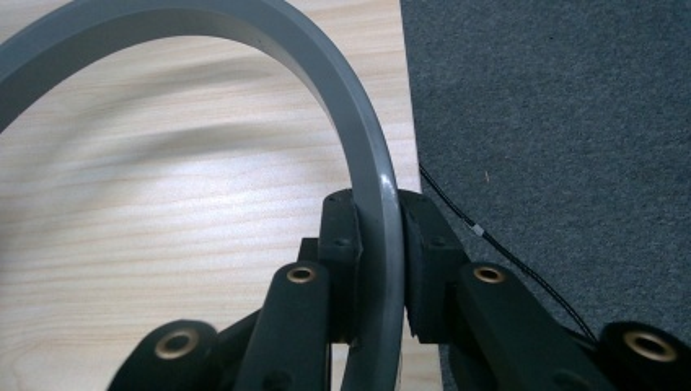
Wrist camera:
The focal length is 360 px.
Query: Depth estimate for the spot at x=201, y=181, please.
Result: Approximately 20.6cm.
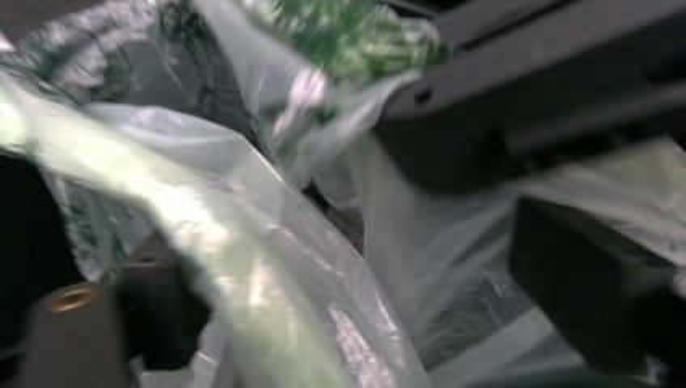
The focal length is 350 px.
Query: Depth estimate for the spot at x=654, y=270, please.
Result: Approximately 5.7cm.
